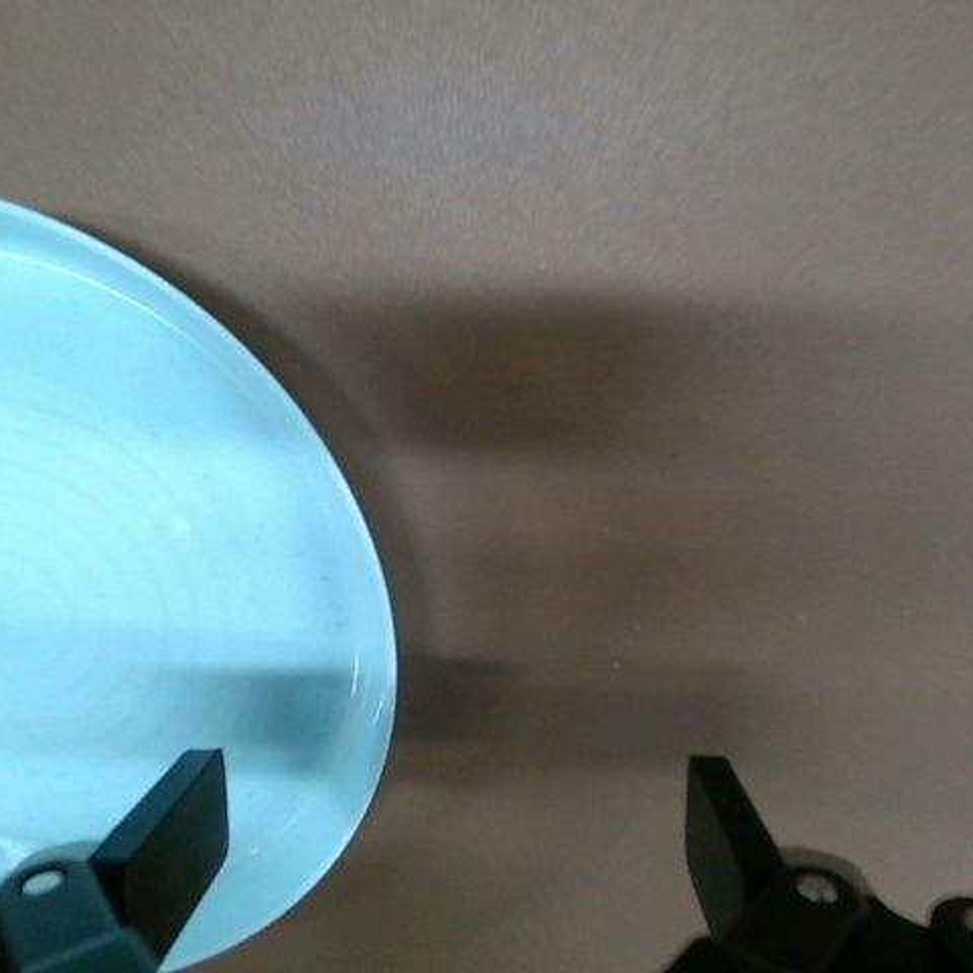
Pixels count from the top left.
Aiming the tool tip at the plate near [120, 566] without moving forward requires 0.077 meters to the left and 0.041 meters up.
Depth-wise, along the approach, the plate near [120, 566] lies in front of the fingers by 0.015 meters.
